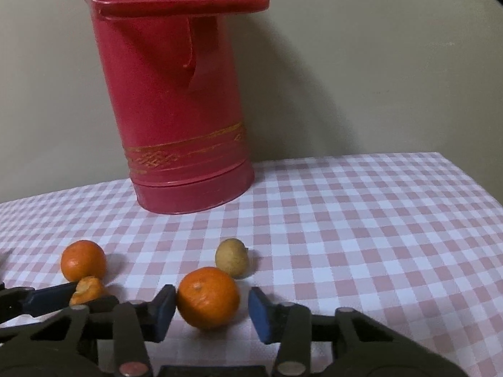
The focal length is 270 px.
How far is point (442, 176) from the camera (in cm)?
25.9
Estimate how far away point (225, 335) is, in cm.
15.6
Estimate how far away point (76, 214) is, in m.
0.335
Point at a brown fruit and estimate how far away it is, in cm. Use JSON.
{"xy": [232, 260], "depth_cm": 18.3}
